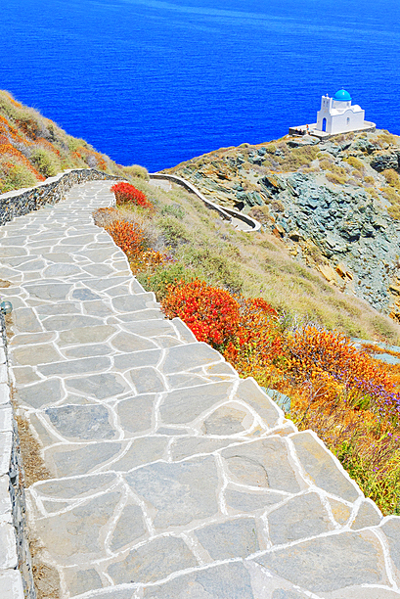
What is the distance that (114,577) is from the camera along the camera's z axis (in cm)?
357

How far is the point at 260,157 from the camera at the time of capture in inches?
1419

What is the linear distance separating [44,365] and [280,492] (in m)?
2.94

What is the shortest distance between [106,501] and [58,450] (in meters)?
0.79

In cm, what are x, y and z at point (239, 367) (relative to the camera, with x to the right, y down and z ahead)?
(49, 82, 715)

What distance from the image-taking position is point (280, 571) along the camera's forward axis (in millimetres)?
3613

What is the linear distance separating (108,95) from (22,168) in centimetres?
6657

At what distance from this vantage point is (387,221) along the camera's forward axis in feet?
106

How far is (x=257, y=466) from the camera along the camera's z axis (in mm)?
4578

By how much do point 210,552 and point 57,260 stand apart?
21.5 feet

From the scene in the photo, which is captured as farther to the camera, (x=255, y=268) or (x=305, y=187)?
(x=305, y=187)

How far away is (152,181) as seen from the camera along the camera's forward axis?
3234 centimetres

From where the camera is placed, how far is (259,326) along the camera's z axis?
811 cm

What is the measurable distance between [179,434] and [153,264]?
5.31 m

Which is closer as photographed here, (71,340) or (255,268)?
(71,340)

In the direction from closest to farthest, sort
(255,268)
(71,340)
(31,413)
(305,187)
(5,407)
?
1. (5,407)
2. (31,413)
3. (71,340)
4. (255,268)
5. (305,187)

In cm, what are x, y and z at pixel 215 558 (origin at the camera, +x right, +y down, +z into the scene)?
(10, 158, 371)

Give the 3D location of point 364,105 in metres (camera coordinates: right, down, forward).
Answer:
(21.88, -25.84, 72.87)

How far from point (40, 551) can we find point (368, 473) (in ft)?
8.99

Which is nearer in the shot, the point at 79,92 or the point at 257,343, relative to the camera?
the point at 257,343

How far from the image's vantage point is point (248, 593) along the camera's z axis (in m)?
3.44

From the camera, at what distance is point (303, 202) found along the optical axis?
104 feet

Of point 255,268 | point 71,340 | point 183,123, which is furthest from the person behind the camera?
point 183,123
